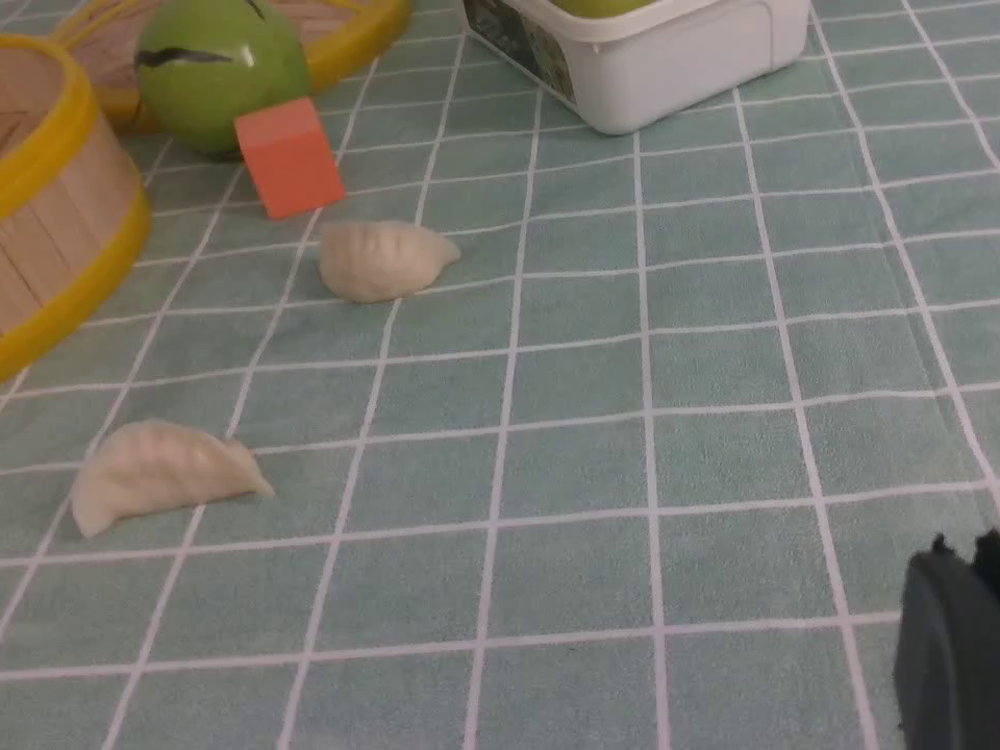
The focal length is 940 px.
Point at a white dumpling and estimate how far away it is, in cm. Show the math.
Location: (163, 467)
Edge pixels: (154, 420), (174, 507)
Size in the image = sqrt((174 - 154)^2 + (507 - 420)^2) = 89 px
Real size ≈ 3.0 cm
Distance = focal length * real size / size in the image = 940 * 3.0 / 89 = 31.7 cm
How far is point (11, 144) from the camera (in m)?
0.457
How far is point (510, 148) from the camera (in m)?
0.448
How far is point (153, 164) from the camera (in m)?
0.486
